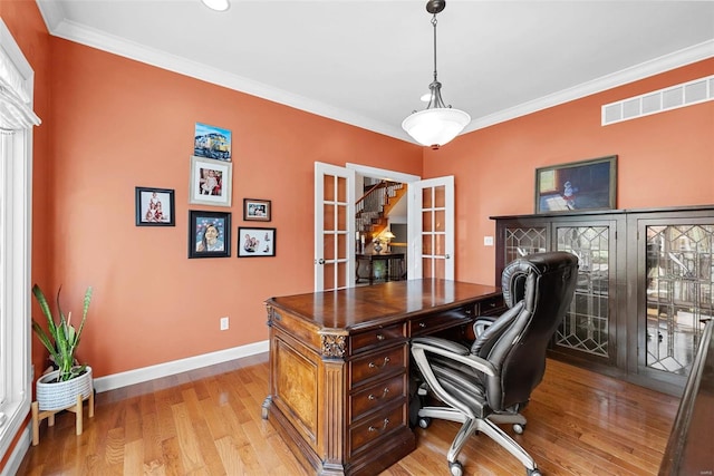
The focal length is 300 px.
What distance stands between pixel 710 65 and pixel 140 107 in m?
4.74

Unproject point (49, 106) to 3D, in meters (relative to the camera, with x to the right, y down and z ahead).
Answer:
(-2.22, -0.95, 2.15)

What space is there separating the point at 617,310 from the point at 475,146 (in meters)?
2.47

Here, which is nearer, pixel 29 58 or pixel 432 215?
pixel 29 58

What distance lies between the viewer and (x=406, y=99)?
135 inches

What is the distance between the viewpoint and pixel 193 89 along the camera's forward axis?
2777 millimetres

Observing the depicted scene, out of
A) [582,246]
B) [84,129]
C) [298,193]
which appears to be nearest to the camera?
[84,129]

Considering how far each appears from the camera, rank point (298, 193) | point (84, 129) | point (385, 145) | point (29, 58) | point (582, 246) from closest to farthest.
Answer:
point (29, 58)
point (84, 129)
point (582, 246)
point (298, 193)
point (385, 145)

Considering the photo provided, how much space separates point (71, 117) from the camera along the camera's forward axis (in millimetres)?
2248

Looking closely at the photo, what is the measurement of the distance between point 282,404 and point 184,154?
2285 millimetres

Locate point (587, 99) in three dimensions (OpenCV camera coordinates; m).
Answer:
(2.39, -1.43, 3.09)

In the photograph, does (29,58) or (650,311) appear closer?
(29,58)

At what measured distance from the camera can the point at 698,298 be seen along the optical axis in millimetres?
2260

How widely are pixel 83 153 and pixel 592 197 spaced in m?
4.57

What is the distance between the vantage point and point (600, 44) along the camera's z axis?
7.99 feet

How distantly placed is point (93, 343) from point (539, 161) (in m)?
4.66

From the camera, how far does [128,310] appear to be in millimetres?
2480

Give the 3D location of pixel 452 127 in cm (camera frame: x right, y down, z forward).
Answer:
(63, -73, 198)

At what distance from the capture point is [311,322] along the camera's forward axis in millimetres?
1529

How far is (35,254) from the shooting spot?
76.4 inches

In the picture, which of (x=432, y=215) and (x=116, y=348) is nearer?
(x=116, y=348)

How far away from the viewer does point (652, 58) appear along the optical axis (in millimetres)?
2627

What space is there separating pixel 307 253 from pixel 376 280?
3570mm
